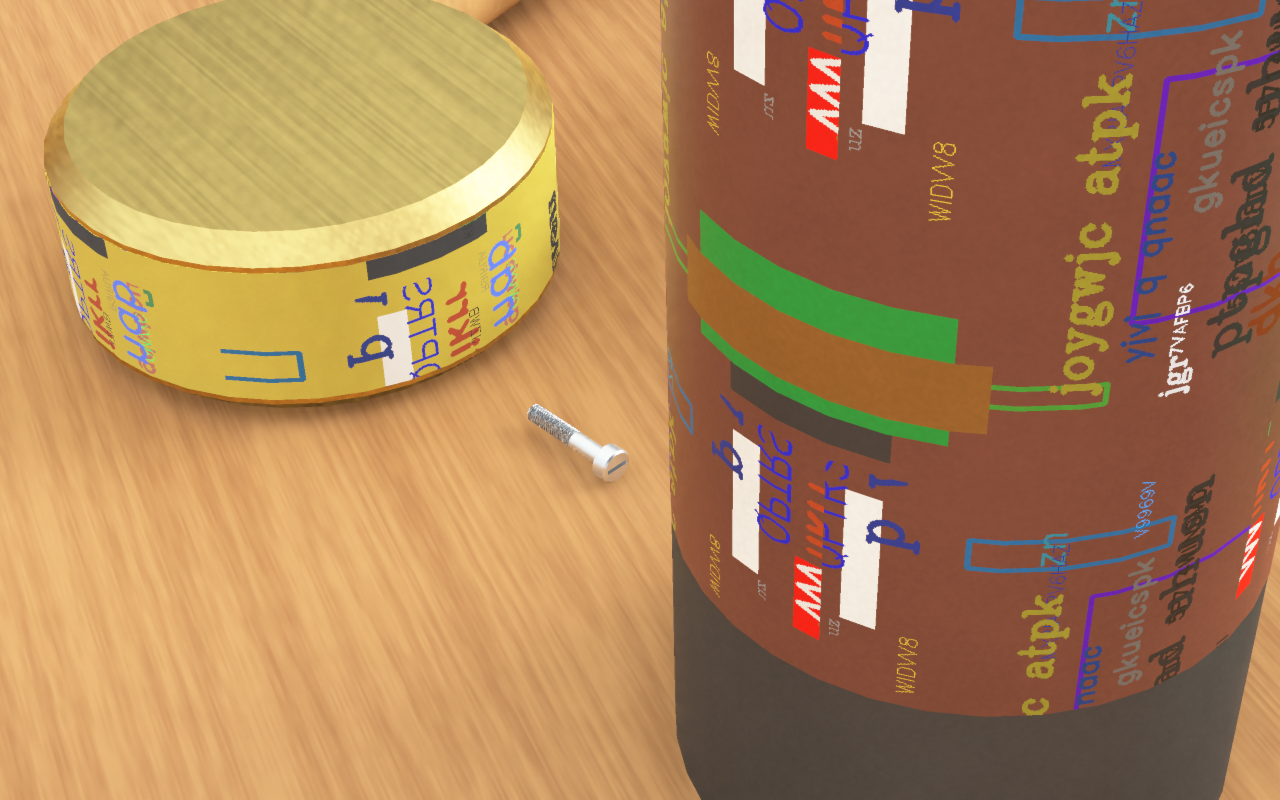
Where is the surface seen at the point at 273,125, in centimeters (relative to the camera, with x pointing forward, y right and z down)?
(36.6, -6.0, -4.5)

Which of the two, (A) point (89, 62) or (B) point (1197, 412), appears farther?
(A) point (89, 62)

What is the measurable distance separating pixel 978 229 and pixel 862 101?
0.055 ft

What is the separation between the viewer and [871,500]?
239 mm

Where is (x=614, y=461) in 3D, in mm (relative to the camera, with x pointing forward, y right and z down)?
(345, -4, 10)

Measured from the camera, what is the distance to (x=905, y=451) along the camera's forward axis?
233mm

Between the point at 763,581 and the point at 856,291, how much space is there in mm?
47

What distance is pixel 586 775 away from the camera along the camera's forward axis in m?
0.30

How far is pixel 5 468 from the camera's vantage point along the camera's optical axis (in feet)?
1.16

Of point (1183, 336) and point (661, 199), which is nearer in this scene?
point (1183, 336)

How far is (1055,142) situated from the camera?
20.6cm

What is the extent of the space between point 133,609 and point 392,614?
3.9 centimetres

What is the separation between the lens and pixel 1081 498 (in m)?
0.23

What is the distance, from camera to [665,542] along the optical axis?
0.34m

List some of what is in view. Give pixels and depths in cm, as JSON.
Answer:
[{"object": "bolt", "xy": [601, 456], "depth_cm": 34.5}]

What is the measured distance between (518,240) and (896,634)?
5.34 inches

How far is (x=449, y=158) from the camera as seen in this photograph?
357mm
